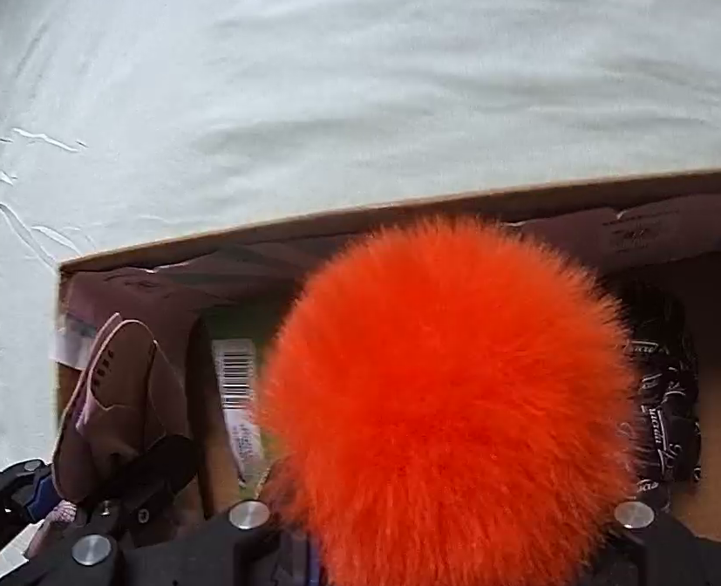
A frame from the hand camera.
Q1. Find the distance between the barcode at pixel column 239, row 390 and the camera.
a. 9.7 inches
b. 58.0 inches
c. 17.6 inches
d. 31.9 inches
A1. a

Q2. Need the closer of the orange pompom at pixel column 448, row 425 and the dark patterned fabric at pixel column 670, row 390 to the camera.
a. the dark patterned fabric
b. the orange pompom
A2. b

Q3. What's the distance to pixel column 563, row 176 from the camera position?
a. 9.2 inches
b. 16.3 inches
c. 51.0 inches
d. 28.8 inches
A3. a

Q4. What is the distance between the dark patterned fabric at pixel column 670, row 390 and the orange pompom at pixel column 448, row 425, measured point to point?
a. 5.8 inches
b. 9.4 inches
A4. a

